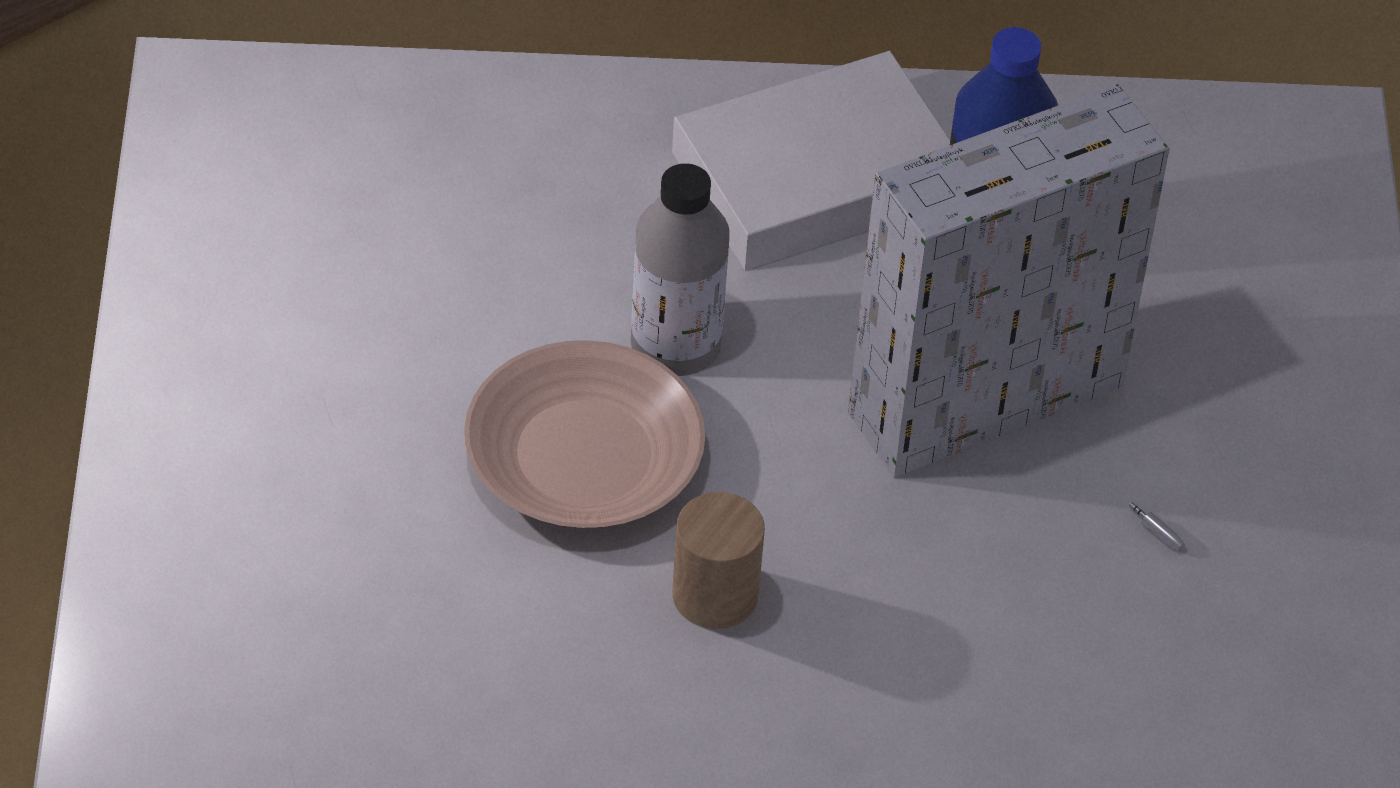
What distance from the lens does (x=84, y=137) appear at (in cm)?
365.3

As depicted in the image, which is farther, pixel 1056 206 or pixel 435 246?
pixel 435 246

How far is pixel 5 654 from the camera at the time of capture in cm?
329.6

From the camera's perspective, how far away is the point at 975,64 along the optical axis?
376.0 cm

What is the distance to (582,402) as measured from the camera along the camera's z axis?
257.0 centimetres

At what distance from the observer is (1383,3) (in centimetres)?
383.4

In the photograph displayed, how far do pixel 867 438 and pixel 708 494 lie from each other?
155mm

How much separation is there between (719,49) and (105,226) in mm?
583

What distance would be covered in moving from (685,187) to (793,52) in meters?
1.283

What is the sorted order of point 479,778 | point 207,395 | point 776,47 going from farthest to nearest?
point 776,47 → point 207,395 → point 479,778

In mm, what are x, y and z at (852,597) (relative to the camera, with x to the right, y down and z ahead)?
(91, 122, 2489)

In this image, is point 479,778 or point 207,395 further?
point 207,395

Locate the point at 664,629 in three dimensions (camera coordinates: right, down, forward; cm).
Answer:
(-2.1, 14.0, 246.7)

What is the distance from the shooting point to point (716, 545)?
2.424 meters

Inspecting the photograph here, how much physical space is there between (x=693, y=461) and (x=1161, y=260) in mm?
360

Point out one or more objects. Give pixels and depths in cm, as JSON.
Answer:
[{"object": "box", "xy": [1004, 278], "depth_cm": 244.7}, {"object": "plug", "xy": [1159, 528], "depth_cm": 252.2}]

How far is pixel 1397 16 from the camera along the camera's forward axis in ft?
12.545

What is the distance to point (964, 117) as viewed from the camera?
2.560 meters
